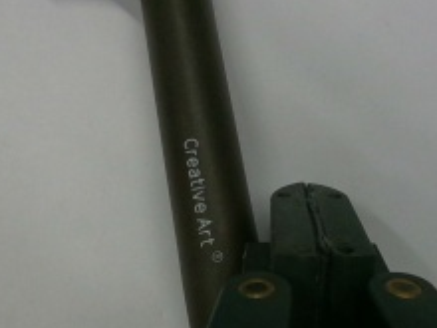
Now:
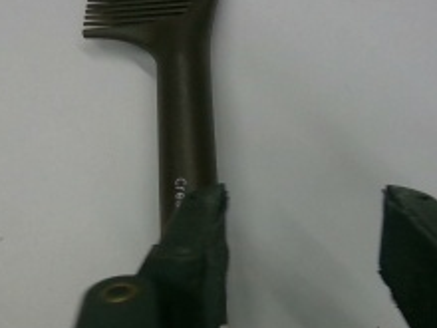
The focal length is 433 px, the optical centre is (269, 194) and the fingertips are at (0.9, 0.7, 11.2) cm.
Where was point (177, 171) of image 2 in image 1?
[185, 130]
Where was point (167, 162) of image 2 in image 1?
[170, 119]
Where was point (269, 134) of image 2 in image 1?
[289, 88]
